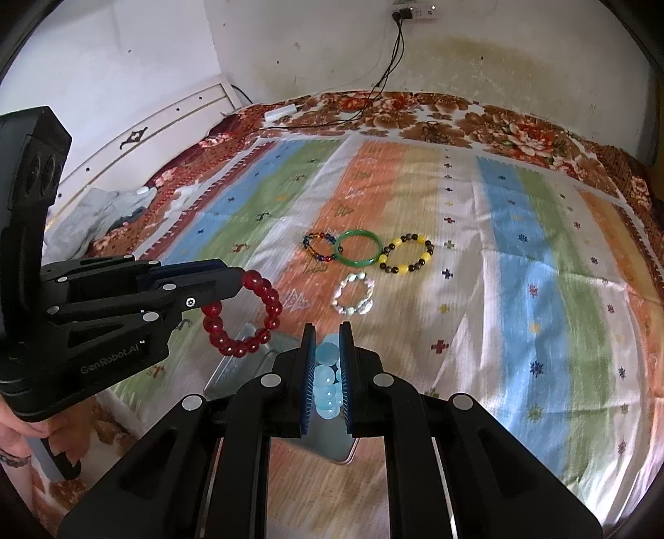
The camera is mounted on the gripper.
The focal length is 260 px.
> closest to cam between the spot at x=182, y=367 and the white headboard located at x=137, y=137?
the spot at x=182, y=367
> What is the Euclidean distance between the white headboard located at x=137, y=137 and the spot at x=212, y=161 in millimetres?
407 mm
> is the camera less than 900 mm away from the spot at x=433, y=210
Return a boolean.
true
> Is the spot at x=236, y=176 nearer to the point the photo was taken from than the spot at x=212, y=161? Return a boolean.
true
